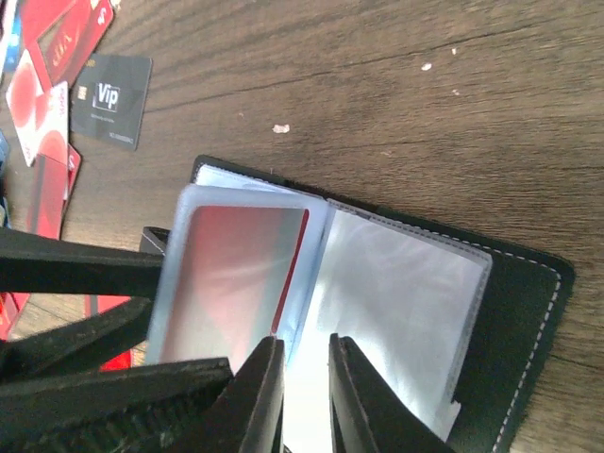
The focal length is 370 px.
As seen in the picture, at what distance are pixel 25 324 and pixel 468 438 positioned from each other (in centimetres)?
33.9

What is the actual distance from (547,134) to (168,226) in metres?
0.171

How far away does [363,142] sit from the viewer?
13.4 centimetres

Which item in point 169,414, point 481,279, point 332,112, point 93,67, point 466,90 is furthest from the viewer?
point 93,67

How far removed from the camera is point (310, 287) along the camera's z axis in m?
0.136

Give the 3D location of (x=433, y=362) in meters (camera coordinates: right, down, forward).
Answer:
(0.035, 0.036, 0.097)

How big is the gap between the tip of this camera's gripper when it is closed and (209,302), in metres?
0.029

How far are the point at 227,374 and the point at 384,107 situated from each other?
0.101 m

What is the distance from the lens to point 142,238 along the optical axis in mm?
190

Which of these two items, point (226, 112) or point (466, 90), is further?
point (226, 112)

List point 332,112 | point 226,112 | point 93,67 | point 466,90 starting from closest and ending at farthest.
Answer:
point 466,90 < point 332,112 < point 226,112 < point 93,67

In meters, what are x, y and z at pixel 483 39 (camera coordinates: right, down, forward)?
(0.056, -0.057, 0.112)

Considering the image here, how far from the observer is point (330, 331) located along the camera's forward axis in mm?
131

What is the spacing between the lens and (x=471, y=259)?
92mm

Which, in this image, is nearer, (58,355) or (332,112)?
(58,355)

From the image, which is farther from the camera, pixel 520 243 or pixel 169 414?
pixel 520 243

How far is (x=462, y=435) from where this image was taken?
111 mm

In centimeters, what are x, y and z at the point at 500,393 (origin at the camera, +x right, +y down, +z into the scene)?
(5.8, 4.9, 10.6)

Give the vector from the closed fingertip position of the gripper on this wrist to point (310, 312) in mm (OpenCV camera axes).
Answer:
(2, -3, 41)

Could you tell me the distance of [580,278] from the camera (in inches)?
3.84

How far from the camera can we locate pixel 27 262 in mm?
83

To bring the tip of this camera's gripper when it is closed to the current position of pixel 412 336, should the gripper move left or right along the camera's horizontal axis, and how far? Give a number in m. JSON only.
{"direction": "right", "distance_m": 0.030}

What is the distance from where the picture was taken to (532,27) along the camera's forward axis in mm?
105

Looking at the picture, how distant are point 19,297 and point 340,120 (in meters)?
0.319

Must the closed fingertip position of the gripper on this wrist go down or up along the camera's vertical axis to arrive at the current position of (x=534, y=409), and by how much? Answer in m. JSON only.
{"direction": "down", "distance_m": 0.017}
